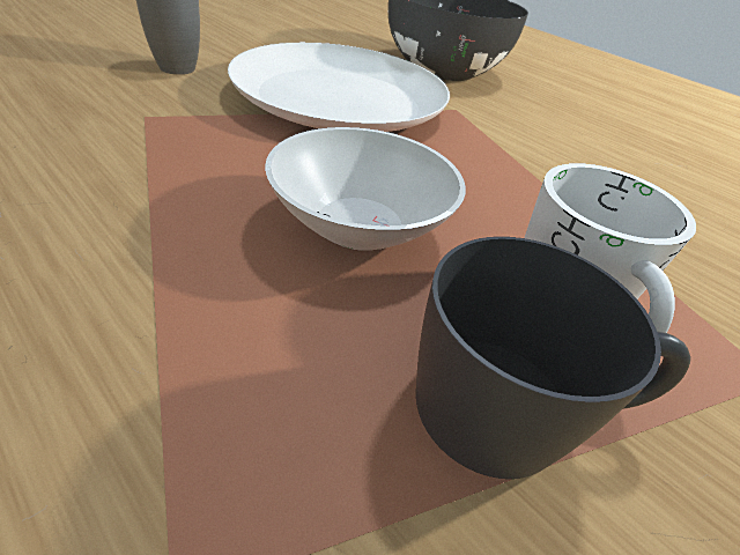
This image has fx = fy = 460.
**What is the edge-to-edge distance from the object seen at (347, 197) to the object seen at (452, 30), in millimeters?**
262

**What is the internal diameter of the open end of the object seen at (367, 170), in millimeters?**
125

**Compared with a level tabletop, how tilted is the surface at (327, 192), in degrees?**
43

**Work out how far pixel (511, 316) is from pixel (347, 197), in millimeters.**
164

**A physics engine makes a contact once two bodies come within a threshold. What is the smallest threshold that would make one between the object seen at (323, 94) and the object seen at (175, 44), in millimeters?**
45

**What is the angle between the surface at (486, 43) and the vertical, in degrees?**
11

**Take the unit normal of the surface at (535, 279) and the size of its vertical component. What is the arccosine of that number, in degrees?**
86

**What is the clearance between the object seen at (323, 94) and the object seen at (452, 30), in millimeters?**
21

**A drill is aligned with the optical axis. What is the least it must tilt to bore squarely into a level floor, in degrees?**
49

